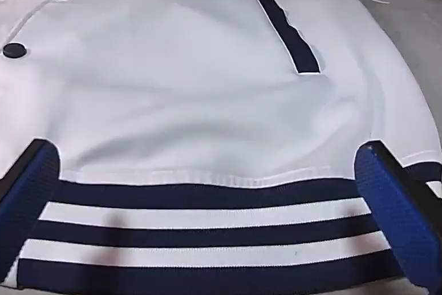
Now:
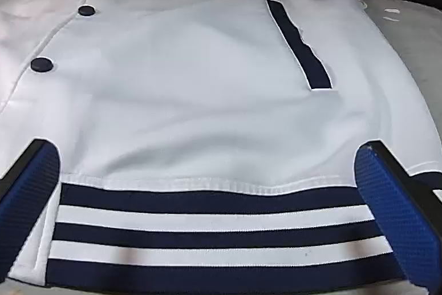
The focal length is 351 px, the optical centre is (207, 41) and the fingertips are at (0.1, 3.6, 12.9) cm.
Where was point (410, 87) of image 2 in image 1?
[404, 72]
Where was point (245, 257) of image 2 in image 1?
[231, 256]
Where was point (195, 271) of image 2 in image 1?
[178, 272]
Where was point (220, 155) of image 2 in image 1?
[201, 145]
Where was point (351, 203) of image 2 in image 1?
[344, 196]
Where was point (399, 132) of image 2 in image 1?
[393, 119]
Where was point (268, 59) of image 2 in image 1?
[254, 42]
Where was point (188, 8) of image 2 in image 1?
out of view
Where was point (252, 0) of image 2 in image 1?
out of view
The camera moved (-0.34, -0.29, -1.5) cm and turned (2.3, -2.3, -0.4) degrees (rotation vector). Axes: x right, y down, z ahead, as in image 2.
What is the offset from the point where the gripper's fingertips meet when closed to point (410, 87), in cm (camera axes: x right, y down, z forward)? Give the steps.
In image 1: (404, 72)
Lens distortion: too large to triangulate
Estimated depth ≈ 22.5 cm
Right of the camera ≈ 15.0 cm
Down from the camera ≈ 3.4 cm
Offset = (right, down, depth) - fingertips = (15.0, 3.4, 22.5) - (0.1, 3.6, 12.9) = (14.9, -0.2, 9.6) cm
Would the fingertips close on that exact spot? no
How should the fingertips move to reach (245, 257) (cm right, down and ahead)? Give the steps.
In image 1: (231, 256)
Lens distortion: too large to triangulate
Estimated depth ≈ 14.4 cm
Right of the camera ≈ 1.8 cm
Down from the camera ≈ 10.3 cm
Offset = (right, down, depth) - fingertips = (1.8, 10.3, 14.4) - (0.1, 3.6, 12.9) = (1.7, 6.7, 1.5) cm
Would the fingertips close on that exact spot? no
